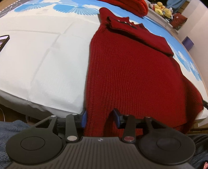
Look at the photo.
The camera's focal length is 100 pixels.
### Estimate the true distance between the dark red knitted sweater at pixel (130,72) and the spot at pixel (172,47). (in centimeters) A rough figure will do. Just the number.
78

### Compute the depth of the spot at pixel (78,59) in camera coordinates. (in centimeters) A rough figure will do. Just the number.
21

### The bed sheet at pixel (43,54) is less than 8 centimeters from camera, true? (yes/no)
No.

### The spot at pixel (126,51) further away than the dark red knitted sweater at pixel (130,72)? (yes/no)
Yes.

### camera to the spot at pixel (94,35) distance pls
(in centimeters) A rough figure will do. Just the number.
27

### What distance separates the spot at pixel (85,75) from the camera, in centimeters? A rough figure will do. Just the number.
20

